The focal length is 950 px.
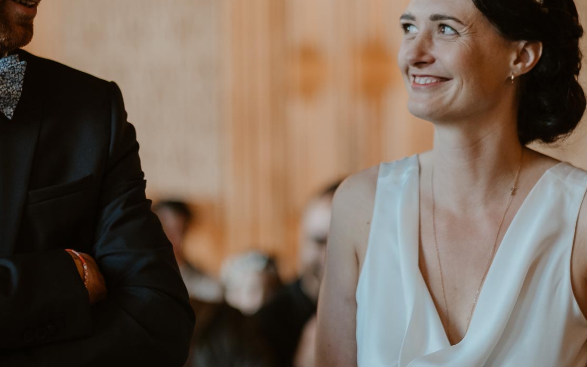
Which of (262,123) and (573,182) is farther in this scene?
(262,123)

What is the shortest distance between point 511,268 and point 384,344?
0.29 meters

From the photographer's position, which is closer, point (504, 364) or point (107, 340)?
point (107, 340)

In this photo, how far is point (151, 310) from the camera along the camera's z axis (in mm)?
1579

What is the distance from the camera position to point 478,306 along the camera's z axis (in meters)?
1.86

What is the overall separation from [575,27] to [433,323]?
68cm

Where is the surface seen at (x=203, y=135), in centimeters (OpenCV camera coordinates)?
(-79, -42, 832)

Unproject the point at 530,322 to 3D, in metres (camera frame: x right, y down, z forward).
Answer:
(0.45, 0.26, 1.83)

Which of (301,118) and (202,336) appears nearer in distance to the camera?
(202,336)

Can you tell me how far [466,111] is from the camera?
1894mm

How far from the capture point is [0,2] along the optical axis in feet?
5.01

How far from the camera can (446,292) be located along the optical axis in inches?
75.8

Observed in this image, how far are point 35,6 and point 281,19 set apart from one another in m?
6.20

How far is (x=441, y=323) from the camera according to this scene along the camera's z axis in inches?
73.8

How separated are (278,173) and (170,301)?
614 cm

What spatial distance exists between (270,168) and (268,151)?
0.46 feet

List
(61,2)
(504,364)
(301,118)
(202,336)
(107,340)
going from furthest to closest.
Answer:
(61,2), (301,118), (202,336), (504,364), (107,340)

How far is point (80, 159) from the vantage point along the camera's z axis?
162cm

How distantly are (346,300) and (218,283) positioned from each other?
3762 mm

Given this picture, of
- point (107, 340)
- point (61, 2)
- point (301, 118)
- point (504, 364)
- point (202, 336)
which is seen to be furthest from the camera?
point (61, 2)

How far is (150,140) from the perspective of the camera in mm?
8717

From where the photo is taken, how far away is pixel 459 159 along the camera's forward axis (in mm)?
1973

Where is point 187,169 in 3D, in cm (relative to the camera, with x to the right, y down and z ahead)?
(-95, -12, 846)
